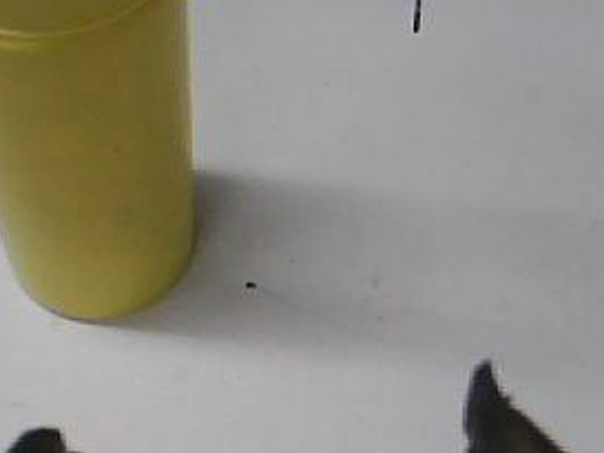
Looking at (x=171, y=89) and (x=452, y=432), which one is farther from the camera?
(x=452, y=432)

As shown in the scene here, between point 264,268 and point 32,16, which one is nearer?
point 32,16

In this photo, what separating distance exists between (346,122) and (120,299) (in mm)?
112

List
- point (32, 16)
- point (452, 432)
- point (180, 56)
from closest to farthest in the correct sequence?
point (32, 16)
point (180, 56)
point (452, 432)

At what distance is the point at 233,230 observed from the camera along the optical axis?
37.4cm

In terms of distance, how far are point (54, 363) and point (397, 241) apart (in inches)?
4.81

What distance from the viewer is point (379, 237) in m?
0.377

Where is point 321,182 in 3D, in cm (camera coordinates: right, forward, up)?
(0.7, 38.7, 1.6)

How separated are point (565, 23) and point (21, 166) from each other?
245mm

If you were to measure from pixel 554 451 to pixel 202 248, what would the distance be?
273 mm

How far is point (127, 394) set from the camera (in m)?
0.342

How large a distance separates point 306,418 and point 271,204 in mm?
79

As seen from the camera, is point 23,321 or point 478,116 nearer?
point 23,321

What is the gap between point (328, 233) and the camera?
0.377 meters

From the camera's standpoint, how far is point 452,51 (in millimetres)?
420

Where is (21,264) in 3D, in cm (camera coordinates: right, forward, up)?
(-8.7, 33.4, -1.2)

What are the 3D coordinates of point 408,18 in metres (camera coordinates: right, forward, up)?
(0.041, 0.427, 0.081)

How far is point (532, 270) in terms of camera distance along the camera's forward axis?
37.4cm

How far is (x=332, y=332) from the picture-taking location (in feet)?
1.175

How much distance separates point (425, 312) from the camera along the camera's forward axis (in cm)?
36.4

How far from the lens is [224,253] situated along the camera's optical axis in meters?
0.370

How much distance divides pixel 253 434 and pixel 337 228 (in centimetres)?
8.0

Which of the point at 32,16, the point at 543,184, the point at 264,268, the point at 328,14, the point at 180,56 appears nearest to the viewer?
the point at 32,16
